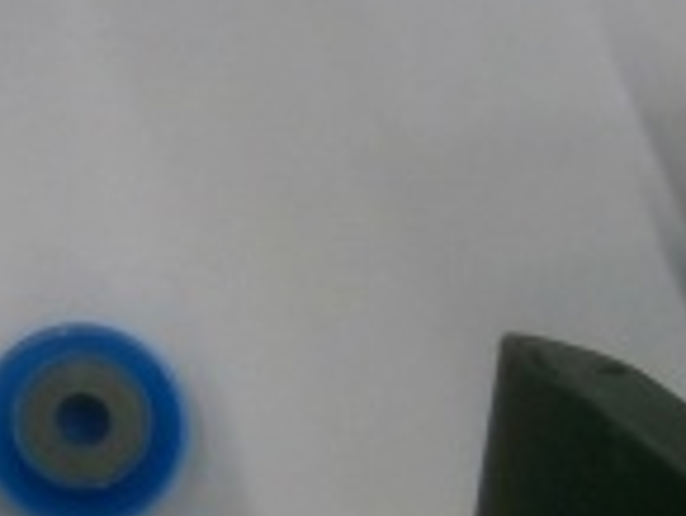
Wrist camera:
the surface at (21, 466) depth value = 13.4 centimeters.
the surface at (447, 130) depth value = 18.2 centimeters.
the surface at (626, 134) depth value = 19.3 centimeters.
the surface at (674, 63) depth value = 20.3 centimeters.
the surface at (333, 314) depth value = 16.2 centimeters.
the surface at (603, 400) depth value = 8.8 centimeters.
